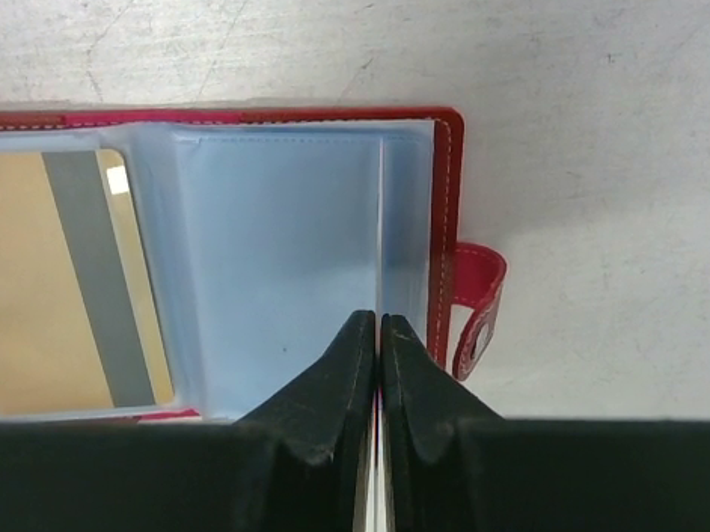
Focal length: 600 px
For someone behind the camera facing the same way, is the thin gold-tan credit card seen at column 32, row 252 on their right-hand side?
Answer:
no
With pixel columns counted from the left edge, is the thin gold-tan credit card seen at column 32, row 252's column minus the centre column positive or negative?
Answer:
negative
